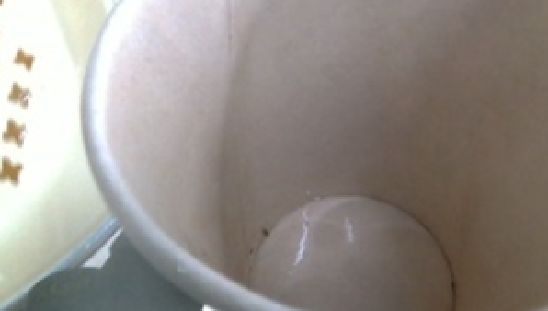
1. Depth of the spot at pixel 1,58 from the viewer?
The distance from the camera to the spot at pixel 1,58 is 0.134 metres.
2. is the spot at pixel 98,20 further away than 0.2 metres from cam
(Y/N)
N.
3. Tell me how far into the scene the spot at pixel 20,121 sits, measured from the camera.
In this image, the depth of the spot at pixel 20,121 is roughly 0.136 metres.
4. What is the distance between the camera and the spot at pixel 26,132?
The picture puts the spot at pixel 26,132 at a depth of 0.137 metres.
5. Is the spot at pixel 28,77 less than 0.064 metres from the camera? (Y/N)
N.
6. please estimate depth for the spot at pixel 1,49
Looking through the camera, the spot at pixel 1,49 is about 0.135 metres away.
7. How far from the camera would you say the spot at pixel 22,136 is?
The spot at pixel 22,136 is at a depth of 0.136 metres.
